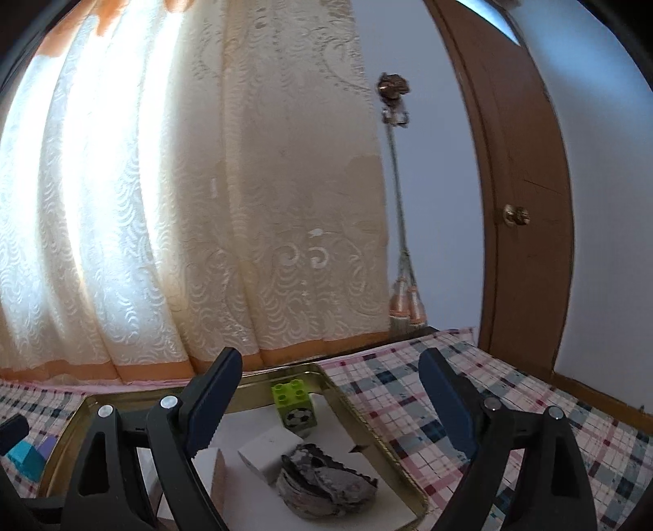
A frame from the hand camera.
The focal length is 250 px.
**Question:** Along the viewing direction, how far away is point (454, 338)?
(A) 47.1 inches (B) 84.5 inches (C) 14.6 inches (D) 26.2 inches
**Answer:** (C)

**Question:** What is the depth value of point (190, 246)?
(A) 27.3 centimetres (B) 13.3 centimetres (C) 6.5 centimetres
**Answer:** (A)

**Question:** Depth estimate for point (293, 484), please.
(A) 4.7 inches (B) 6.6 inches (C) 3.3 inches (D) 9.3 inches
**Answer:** (A)

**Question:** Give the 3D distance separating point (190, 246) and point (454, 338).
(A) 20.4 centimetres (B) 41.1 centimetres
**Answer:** (B)

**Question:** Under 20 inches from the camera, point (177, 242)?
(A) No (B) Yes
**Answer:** (B)

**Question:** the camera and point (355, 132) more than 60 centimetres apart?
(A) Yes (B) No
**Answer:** (B)

